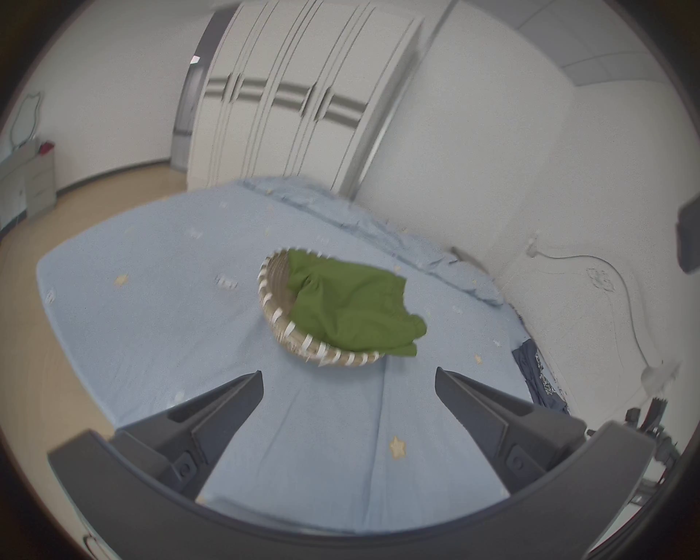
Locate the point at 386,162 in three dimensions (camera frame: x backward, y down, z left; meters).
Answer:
(-1.575, -1.096, -0.340)

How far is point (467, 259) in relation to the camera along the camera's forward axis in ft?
5.35

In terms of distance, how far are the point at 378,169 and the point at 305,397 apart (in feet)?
6.12

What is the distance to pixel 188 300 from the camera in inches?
11.39

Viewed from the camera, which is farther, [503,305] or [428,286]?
[503,305]

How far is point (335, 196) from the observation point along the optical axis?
3.489 ft

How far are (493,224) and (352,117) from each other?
5.489 ft

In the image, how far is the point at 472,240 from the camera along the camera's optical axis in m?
1.76

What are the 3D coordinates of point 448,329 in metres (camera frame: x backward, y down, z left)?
(-0.574, 0.164, -0.328)

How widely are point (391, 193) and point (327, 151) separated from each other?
0.78 metres

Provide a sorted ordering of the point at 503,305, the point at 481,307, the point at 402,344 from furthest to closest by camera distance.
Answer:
the point at 503,305
the point at 481,307
the point at 402,344

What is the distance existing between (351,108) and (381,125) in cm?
53.2

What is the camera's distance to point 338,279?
380mm

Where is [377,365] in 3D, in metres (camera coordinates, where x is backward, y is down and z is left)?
(-0.360, 0.172, -0.056)

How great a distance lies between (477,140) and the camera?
1.28 m

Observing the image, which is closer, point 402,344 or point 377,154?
point 402,344

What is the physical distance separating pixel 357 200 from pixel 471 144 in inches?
48.91

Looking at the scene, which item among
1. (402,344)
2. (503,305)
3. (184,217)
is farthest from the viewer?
(503,305)

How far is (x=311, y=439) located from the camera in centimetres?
21.4

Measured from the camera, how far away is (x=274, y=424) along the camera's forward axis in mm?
211

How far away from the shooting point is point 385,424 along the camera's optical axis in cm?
26.9

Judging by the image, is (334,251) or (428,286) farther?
(428,286)

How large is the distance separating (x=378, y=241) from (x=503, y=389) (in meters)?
0.78
